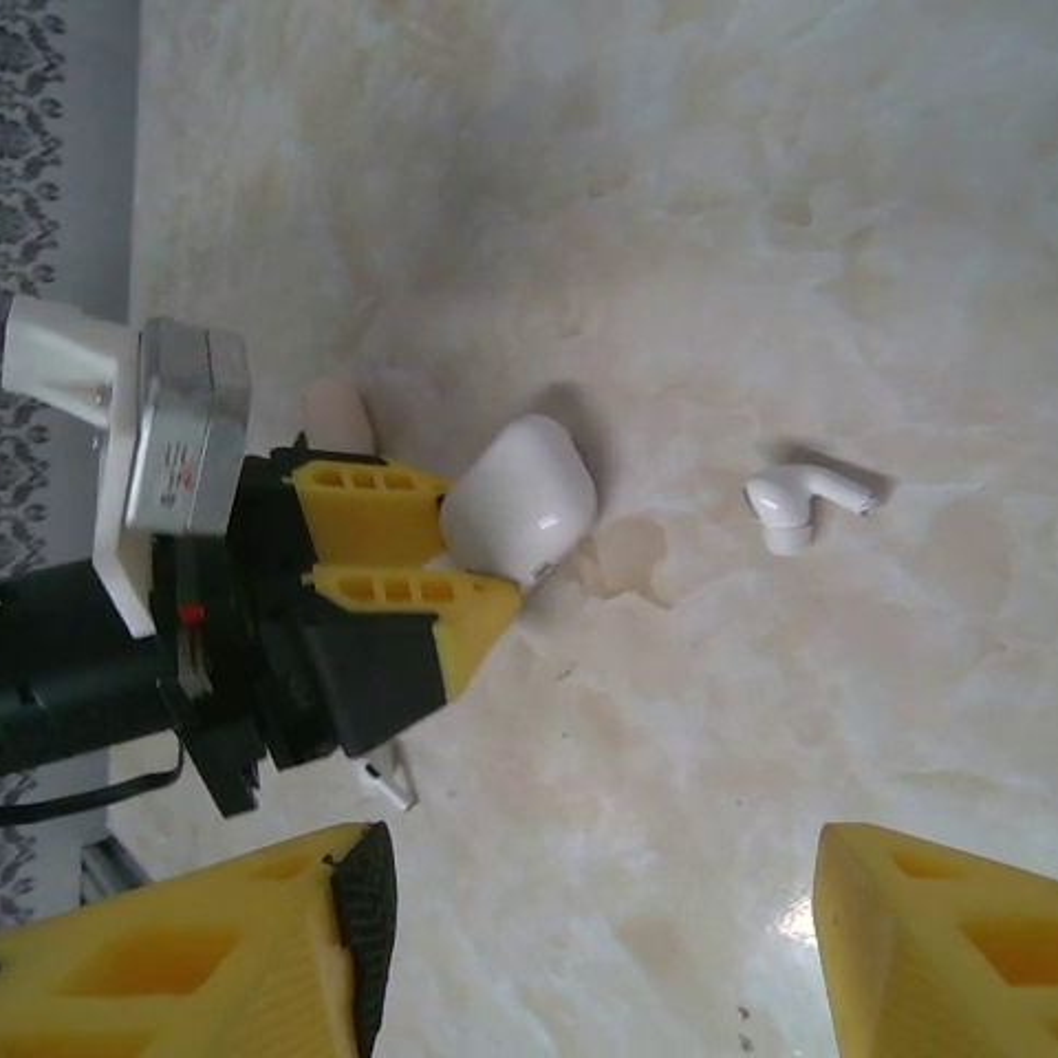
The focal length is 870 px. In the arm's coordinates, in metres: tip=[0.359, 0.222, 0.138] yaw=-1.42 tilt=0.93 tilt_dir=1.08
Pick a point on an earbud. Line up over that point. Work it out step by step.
Earbud: pixel (781, 494)
Where the gripper would land: (1041, 727)
Offset right in the picture ≈ -0.054 m
Offset up in the picture ≈ 0.052 m
Picture right, in the arm's axes = (cos(yaw), sin(yaw)) = (cos(-1.42), sin(-1.42)) = (0.150, -0.989)
Picture up, in the arm's axes = (-sin(yaw), cos(yaw)) = (0.989, 0.150)
Move = offset right × picture right + offset up × picture up = -0.054 × (0.150, -0.989) + 0.052 × (0.989, 0.150) = (0.043, 0.061) m
Target = tip + move = (0.359, 0.222) + (0.043, 0.061) = (0.402, 0.283) m
Distance to move = √(0.043² + 0.061²) = 0.075 m
Lined up before the move (within 0.02 m)? 0.075 ≥ 0.02, so no
